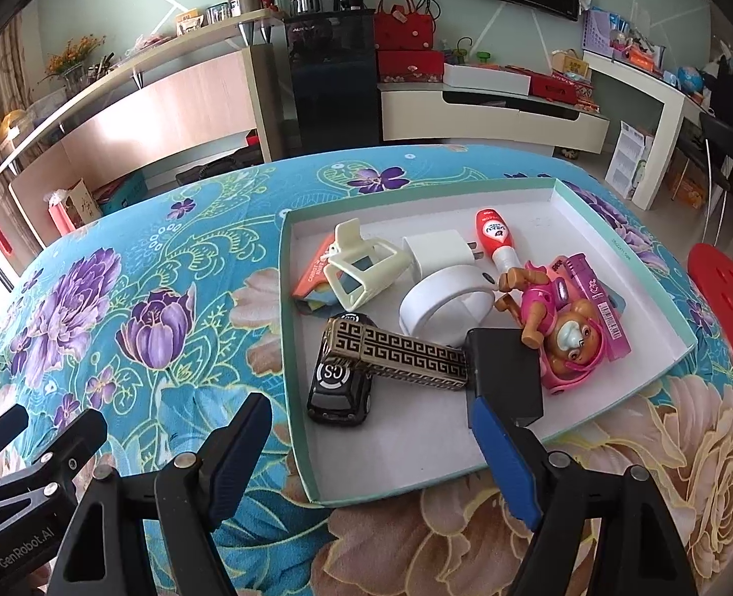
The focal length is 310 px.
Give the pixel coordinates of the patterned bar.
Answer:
[396, 355]

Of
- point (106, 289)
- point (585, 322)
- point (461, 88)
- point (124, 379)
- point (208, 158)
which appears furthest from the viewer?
point (208, 158)

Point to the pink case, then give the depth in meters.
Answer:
(599, 296), 0.167 meters

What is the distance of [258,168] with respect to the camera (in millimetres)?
378

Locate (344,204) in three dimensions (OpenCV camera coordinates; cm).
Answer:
(-2.0, -8.3, 26.8)

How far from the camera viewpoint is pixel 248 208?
31.4 centimetres

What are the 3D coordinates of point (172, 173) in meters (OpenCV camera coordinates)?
(-1.085, -0.712, 1.396)

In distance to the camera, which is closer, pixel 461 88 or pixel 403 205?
pixel 403 205

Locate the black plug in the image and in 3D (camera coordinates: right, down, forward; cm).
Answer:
(505, 372), at (7.2, 3.8, 14.7)

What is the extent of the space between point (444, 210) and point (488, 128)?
1232 mm

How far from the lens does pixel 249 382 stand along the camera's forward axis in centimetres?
18.5

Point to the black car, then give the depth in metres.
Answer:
[340, 398], 0.149 metres

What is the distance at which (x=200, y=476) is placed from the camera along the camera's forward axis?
0.063 metres

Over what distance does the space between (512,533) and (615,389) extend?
0.118 metres

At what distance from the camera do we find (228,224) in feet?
0.987

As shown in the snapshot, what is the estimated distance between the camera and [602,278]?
218 millimetres

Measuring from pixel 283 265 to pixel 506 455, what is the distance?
0.189 metres

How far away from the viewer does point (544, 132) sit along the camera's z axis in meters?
1.204

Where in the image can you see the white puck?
[444, 309]

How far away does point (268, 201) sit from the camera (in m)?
0.319

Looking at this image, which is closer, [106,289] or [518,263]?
[518,263]

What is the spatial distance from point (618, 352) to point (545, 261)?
109 mm

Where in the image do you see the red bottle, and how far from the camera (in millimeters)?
[495,236], 232 millimeters
